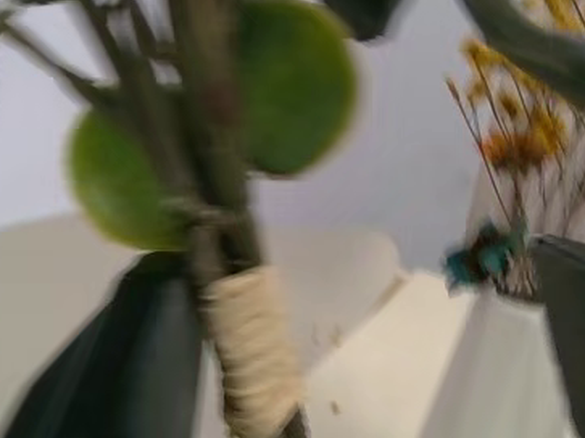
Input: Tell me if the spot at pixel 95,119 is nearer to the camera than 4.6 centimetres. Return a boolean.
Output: false
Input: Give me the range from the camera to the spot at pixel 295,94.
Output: 10.9 centimetres
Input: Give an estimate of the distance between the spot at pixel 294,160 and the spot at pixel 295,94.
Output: 1.1 centimetres
